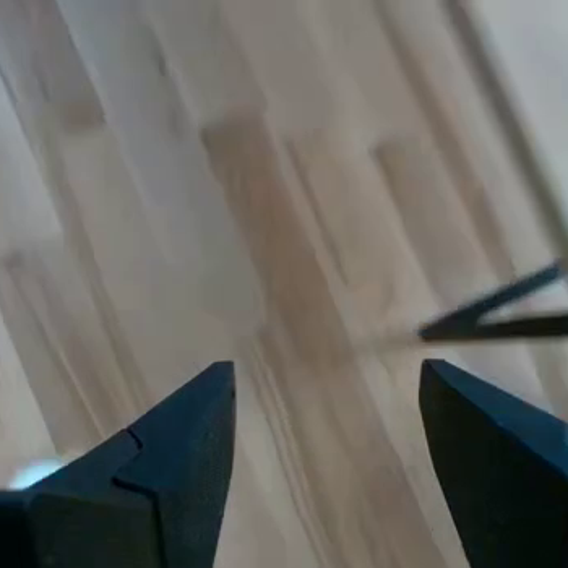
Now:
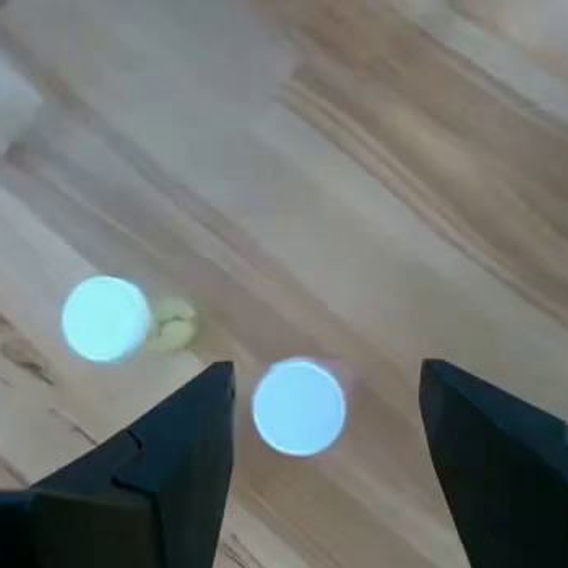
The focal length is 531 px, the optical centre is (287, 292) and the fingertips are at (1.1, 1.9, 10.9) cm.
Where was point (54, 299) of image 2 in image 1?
out of view
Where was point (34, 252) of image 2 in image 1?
out of view
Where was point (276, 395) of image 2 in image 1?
out of view
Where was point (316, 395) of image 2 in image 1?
out of view
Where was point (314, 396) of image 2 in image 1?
out of view
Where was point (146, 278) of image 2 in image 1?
[67, 418]
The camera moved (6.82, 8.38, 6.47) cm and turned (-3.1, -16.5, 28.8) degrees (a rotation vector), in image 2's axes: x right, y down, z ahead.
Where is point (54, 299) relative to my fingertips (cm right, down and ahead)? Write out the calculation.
In image 1: out of view, so can't triangulate
Depth by eye ≈ 23.2 cm
Right of the camera = (x - centre x) · depth / focal length = (54 - 287) · 23.2 / 531 = -10.2 cm
Down from the camera = (y - centre y) · depth / focal length = (299 - 292) · 23.2 / 531 = 0.3 cm
Offset = (right, down, depth) - fingertips = (-10.2, 0.3, 23.2) - (1.1, 1.9, 10.9) = (-11.3, -1.6, 12.3) cm
Is that point where the fingertips would close? no
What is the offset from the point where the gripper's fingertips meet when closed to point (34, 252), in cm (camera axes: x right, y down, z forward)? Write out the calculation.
In image 1: out of view, so can't triangulate
Depth by eye ≈ 23.5 cm
Right of the camera = (x - centre x) · depth / focal length = (34 - 287) · 23.5 / 531 = -11.2 cm
Down from the camera = (y - centre y) · depth / focal length = (252 - 292) · 23.5 / 531 = -1.8 cm
Offset = (right, down, depth) - fingertips = (-11.2, -1.8, 23.5) - (1.1, 1.9, 10.9) = (-12.3, -3.7, 12.6) cm
Is that point where the fingertips would close? no
